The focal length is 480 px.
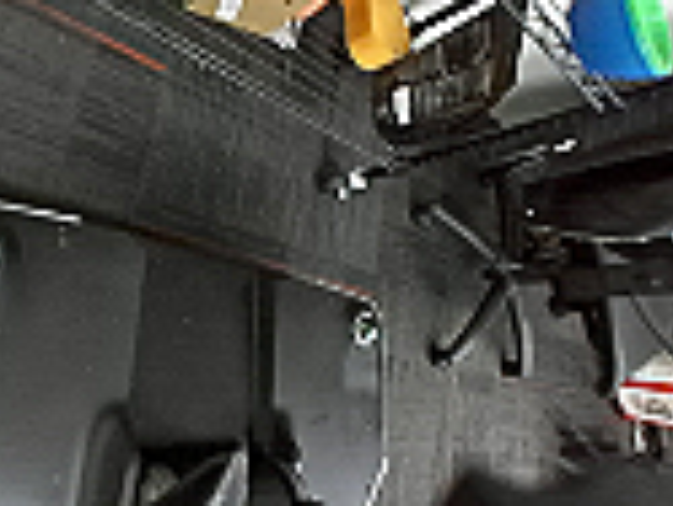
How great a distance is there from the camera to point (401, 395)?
3.869 feet

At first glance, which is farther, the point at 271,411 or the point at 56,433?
the point at 271,411

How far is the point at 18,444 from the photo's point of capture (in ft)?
1.321

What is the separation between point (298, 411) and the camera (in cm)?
63.5

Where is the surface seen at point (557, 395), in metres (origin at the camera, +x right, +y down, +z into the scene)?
(0.799, 0.519, 1.786)

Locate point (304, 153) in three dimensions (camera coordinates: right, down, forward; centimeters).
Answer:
(-7.2, -21.8, 106.4)

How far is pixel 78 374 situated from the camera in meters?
0.450

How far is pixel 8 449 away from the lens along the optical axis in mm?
396

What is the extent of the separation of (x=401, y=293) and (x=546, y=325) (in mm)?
831

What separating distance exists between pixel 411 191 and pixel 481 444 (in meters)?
0.750

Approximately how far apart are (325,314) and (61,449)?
378mm

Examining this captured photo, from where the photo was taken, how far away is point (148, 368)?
0.533 meters

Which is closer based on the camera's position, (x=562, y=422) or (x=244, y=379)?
(x=244, y=379)

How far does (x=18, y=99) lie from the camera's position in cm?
67.7

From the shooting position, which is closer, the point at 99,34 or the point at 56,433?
the point at 56,433

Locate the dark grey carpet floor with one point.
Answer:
(201,142)

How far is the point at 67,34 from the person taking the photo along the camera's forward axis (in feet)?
2.411

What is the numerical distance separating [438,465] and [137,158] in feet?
3.379
